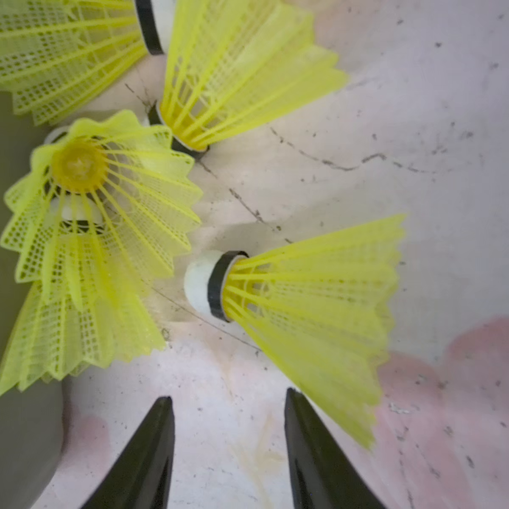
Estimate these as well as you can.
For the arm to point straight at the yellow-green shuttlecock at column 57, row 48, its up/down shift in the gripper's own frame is 102 mm up.
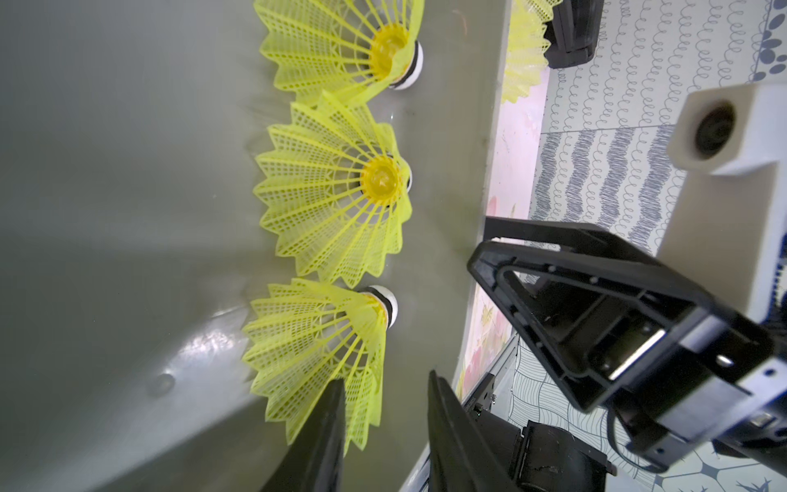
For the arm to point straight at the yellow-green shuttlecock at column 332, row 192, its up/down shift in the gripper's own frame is 47 mm up.
